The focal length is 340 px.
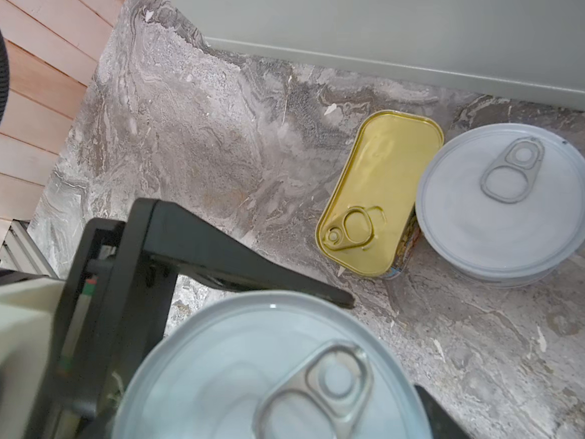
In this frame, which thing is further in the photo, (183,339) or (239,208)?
(239,208)

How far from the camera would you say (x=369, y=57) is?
0.902 feet

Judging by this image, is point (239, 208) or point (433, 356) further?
point (239, 208)

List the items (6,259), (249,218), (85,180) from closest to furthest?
(249,218) < (85,180) < (6,259)

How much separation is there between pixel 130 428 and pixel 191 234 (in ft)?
0.186

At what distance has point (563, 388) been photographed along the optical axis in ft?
0.657

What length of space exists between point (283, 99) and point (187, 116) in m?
0.140

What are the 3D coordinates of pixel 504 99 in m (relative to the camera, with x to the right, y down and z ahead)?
(0.145, -0.078, 0.244)

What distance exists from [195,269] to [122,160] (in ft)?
1.342

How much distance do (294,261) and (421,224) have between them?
130 mm

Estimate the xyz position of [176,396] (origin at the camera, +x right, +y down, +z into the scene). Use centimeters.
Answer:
(-2.8, 4.0, 7.9)

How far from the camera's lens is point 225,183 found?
0.354 metres

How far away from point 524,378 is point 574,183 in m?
0.111

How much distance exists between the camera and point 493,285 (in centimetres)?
22.4

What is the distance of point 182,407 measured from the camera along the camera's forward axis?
0.260 feet

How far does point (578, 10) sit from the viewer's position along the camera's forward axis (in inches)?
6.31

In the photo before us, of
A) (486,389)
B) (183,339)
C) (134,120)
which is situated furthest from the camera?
(134,120)

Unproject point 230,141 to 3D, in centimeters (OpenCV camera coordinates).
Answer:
(-7.1, -8.0, 36.3)

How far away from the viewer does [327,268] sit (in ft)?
0.920

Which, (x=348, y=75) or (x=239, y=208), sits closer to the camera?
(x=348, y=75)

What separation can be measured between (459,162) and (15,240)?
0.710m

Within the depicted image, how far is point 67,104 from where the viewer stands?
0.607 meters

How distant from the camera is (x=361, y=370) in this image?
83 millimetres
